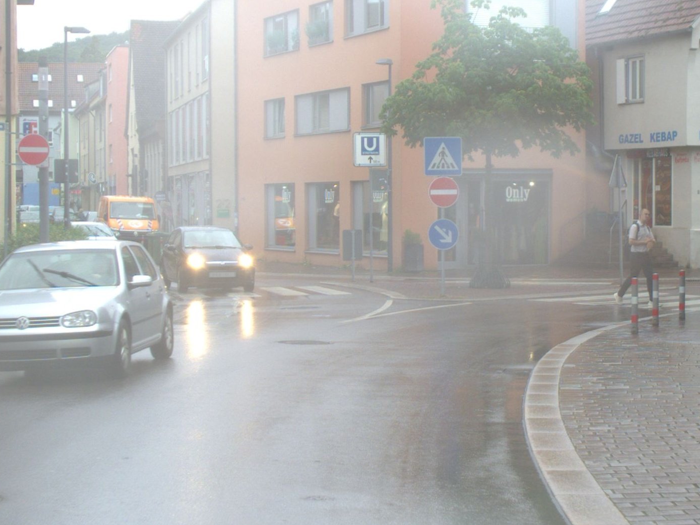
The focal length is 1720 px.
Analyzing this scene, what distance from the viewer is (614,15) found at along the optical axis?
176ft

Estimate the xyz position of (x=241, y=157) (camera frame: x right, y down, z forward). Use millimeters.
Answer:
(-4206, -4049, 66698)

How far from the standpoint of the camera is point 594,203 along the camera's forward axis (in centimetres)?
5140

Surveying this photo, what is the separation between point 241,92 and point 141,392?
51.1 m

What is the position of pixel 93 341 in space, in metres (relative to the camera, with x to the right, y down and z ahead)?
(-2.57, 0.78, 17.22)

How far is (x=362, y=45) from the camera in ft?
173

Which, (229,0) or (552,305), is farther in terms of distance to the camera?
(229,0)

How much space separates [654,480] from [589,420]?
3209 mm

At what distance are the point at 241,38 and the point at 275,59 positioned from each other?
269 inches

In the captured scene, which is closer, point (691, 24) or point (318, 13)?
point (691, 24)

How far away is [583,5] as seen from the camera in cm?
5083

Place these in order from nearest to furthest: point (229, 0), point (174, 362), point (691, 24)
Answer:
point (174, 362) < point (691, 24) < point (229, 0)

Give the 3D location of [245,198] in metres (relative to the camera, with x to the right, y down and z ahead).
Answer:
(-4.04, -2.48, 66.78)

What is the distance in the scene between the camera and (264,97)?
61341mm

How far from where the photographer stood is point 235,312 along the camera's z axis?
123 ft

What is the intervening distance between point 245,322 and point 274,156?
913 inches

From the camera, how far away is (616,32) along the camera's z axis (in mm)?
52562

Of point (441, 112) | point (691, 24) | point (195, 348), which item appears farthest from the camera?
point (691, 24)

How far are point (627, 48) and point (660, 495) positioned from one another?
42.6 m

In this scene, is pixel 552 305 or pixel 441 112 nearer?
pixel 552 305

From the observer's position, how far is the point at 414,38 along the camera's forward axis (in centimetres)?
4918

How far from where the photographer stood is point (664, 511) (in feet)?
31.5

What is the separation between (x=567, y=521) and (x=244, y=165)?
190 feet
